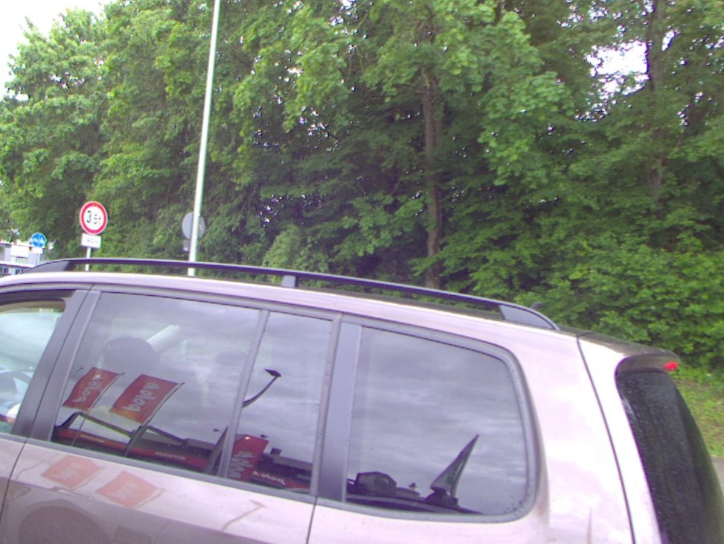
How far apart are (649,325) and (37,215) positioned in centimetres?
2735

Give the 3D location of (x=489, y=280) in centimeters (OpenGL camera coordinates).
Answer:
(292, -22, -1757)

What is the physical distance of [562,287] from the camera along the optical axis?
15.7m

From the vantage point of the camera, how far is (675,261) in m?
15.3

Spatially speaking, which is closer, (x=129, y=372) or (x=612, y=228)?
(x=129, y=372)

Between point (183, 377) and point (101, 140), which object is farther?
point (101, 140)

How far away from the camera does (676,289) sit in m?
14.7

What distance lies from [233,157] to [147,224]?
25.8ft

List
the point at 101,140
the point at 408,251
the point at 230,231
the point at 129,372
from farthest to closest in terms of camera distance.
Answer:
the point at 101,140
the point at 230,231
the point at 408,251
the point at 129,372

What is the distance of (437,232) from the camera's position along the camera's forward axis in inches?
738

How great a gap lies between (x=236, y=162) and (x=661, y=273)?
10984 millimetres

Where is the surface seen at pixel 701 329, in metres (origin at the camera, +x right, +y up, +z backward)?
(6.30, -1.08, -14.47)

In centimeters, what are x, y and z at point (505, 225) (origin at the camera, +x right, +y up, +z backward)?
(322, 99, -1736)

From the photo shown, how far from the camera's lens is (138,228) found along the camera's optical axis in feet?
92.2

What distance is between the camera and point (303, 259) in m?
21.5

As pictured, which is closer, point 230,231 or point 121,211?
point 230,231

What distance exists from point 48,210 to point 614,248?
28.5m

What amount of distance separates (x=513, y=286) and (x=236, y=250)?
8.24 metres

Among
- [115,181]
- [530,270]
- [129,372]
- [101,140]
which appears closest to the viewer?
[129,372]

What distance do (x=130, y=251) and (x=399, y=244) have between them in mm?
14031

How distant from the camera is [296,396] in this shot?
293cm

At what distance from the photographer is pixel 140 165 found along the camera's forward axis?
23.5 m

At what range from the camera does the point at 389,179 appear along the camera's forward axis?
19.9 meters
